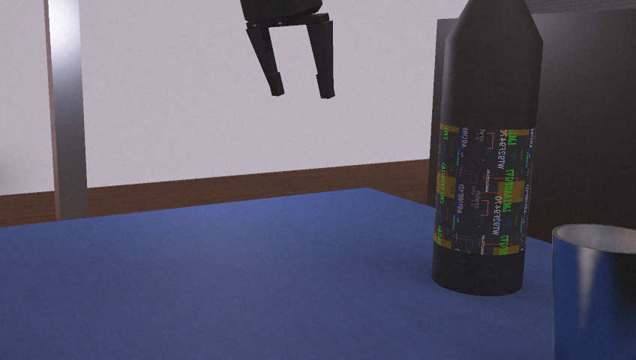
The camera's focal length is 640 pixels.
**Question:** Need the closer of pixel (517, 287) and pixel (602, 250) to the camera.
1) pixel (517, 287)
2) pixel (602, 250)
**Answer:** 2

**Question:** What distance is pixel (499, 193) from the camera at?
1) 58 centimeters
2) 386 centimeters
3) 205 centimeters
4) 109 centimeters
**Answer:** 1

**Question:** Estimate depth: pixel (535, 199).
1) 47 centimeters
2) 23 centimeters
3) 97 centimeters
4) 11 centimeters
**Answer:** 3

**Question:** What depth would a depth sensor at the camera report for pixel (438, 227)?
1) 62 centimeters
2) 33 centimeters
**Answer:** 1

**Question:** Can you tell how far pixel (506, 109) is from the camera?
1) 26 centimeters
2) 6 centimeters
3) 12 centimeters
4) 56 centimeters
**Answer:** 4

**Question:** Pixel (298, 350) closer than 100 centimeters to the lens?
1) Yes
2) No
**Answer:** 1

